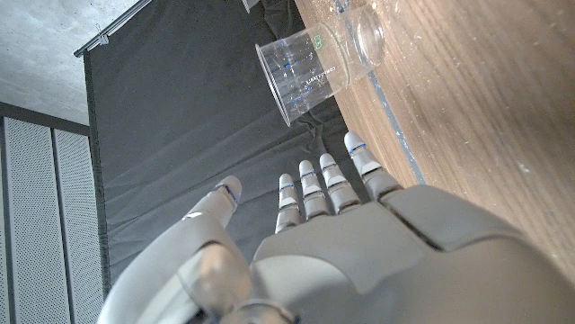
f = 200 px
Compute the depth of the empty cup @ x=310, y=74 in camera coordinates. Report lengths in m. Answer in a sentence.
The z-distance from the camera to the empty cup @ x=310, y=74 is 0.205 metres.
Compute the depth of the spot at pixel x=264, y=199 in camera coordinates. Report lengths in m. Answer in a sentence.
The z-distance from the camera to the spot at pixel x=264, y=199 is 0.541 metres.
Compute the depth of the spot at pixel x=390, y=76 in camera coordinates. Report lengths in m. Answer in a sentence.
The z-distance from the camera to the spot at pixel x=390, y=76 is 0.214 metres.
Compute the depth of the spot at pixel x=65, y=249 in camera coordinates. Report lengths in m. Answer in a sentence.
The z-distance from the camera to the spot at pixel x=65, y=249 is 1.053 metres.
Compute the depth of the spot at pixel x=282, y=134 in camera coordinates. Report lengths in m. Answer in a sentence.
The z-distance from the camera to the spot at pixel x=282, y=134 is 0.559 metres.
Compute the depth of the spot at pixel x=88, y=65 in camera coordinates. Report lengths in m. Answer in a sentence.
The z-distance from the camera to the spot at pixel x=88, y=65 is 0.838 metres.
